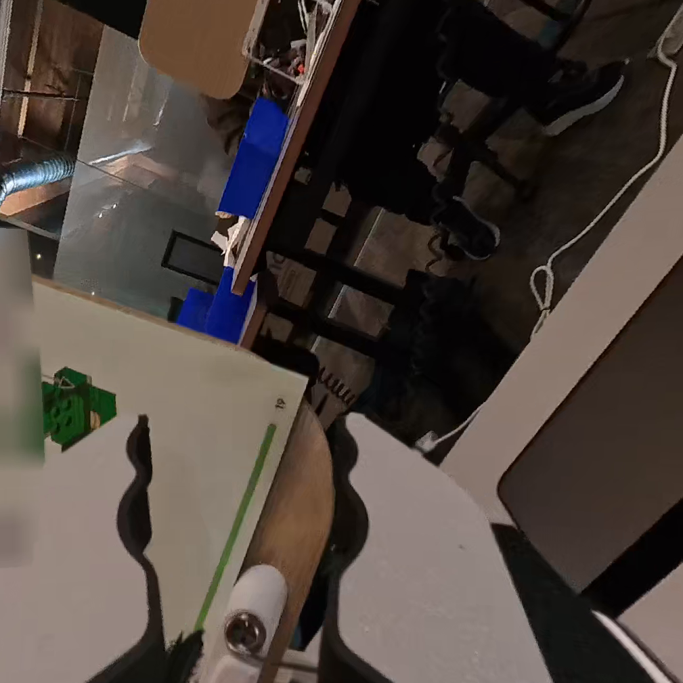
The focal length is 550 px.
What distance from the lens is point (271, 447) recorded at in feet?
0.519

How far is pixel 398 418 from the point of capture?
2.058m

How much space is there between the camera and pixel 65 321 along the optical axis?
164mm

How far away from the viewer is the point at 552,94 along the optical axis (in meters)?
2.006

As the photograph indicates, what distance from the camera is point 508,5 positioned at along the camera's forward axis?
313.6cm

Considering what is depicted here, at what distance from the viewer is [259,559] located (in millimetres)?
155

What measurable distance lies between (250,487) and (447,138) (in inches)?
82.81

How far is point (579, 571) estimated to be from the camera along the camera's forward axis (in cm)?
26.2

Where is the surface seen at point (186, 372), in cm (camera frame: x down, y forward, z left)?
(1.1, 16.3, 4.9)

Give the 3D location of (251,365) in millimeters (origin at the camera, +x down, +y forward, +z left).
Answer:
(9, 164, 29)

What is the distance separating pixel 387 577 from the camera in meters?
0.079

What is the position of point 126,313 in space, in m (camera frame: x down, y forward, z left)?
(-0.007, 0.167, 0.069)

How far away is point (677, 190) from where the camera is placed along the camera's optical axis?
0.337 meters
